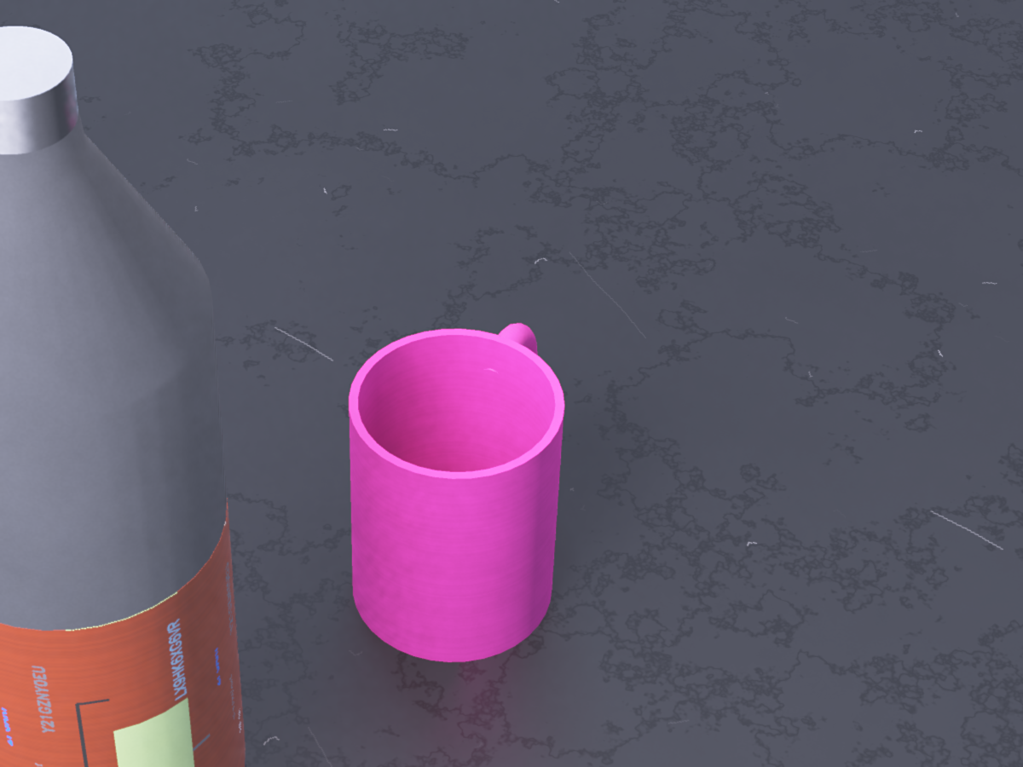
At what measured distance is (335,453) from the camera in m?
0.907

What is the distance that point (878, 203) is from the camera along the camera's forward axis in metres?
1.029

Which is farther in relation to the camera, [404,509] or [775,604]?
[775,604]

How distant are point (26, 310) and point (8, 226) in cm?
2.1

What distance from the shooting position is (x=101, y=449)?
0.596 metres

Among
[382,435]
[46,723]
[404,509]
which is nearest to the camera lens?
[46,723]

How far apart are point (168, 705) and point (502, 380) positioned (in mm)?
204

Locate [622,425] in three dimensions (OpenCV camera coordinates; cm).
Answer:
(4.4, 1.7, 92.3)

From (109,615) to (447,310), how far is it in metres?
0.353

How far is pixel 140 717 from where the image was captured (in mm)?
671

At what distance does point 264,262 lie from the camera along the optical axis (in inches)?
38.85

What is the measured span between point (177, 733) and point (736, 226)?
1.367 feet

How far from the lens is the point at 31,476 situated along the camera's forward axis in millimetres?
596

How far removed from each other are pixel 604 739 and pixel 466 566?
0.078 meters

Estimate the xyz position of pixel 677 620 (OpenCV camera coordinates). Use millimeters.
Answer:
(60, 86, 851)

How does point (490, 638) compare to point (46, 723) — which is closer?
point (46, 723)

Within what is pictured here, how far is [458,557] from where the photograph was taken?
2.612 ft

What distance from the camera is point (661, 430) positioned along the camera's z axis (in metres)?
0.922

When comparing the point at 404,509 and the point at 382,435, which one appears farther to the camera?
the point at 382,435

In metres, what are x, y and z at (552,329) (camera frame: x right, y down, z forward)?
(0.017, -0.022, 0.962)

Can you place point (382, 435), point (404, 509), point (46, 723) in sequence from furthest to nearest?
point (382, 435)
point (404, 509)
point (46, 723)

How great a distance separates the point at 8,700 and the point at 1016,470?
0.423 meters

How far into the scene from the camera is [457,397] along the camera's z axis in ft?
2.759
